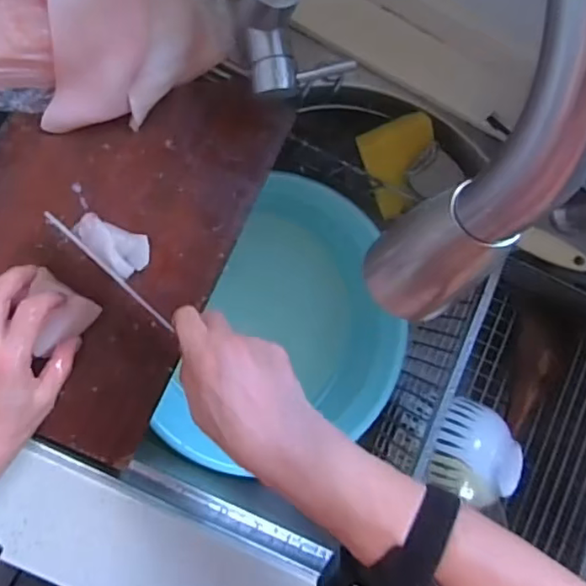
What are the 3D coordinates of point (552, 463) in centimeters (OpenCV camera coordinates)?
(30.0, 19.3, 75.5)

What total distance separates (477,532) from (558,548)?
40.2cm

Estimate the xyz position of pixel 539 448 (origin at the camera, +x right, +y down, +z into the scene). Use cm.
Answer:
(29.6, 18.2, 78.1)

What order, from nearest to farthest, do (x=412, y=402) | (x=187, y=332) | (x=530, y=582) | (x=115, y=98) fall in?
1. (x=530, y=582)
2. (x=187, y=332)
3. (x=115, y=98)
4. (x=412, y=402)

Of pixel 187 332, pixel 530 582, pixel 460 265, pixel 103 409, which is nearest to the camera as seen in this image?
pixel 460 265

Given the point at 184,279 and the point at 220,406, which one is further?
the point at 184,279

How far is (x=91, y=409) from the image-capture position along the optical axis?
0.509 metres

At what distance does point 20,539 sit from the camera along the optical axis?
48.1 cm

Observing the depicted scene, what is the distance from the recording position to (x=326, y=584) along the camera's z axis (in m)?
0.407

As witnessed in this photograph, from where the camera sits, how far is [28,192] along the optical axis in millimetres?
481

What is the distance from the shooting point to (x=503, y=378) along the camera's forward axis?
2.537 ft

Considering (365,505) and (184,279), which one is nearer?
(365,505)

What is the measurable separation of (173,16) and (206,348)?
0.277 m

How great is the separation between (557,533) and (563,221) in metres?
0.354

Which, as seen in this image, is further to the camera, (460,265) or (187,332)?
(187,332)

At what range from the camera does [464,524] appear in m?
0.373

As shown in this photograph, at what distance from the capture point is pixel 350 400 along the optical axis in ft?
2.233

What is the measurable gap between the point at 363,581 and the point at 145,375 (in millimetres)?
241

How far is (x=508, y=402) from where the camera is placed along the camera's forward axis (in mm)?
768

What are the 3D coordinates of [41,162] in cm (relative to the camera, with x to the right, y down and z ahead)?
(-23.2, -12.0, 48.2)

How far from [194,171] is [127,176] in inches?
2.47

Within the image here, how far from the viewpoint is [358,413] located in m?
0.677

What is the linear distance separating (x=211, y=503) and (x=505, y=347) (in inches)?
16.60
